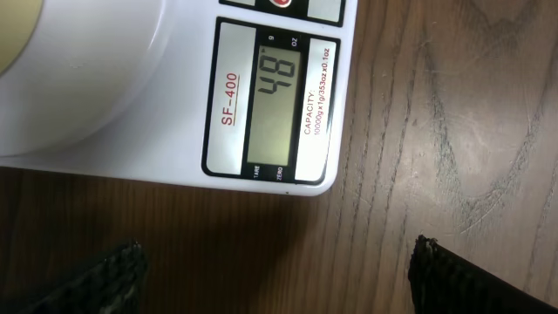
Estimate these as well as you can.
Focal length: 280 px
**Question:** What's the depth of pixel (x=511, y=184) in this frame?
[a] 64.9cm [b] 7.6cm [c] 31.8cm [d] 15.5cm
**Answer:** d

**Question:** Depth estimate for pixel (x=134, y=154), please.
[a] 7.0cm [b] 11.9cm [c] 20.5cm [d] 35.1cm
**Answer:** b

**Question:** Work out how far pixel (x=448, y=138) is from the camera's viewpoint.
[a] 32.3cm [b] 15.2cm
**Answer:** b

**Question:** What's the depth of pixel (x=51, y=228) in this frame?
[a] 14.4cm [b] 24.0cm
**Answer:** a

